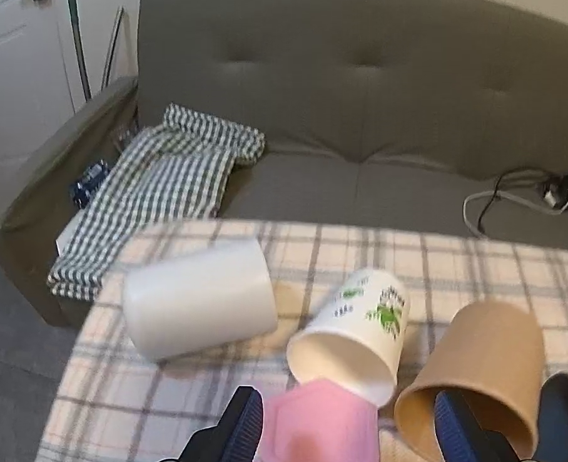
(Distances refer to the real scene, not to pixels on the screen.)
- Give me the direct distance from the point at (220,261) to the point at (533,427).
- 0.209 m
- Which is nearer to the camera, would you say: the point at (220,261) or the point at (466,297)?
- The point at (220,261)
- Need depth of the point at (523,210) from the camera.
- 0.748 m
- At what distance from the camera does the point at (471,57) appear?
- 0.721 m
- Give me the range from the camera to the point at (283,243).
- 0.362 m
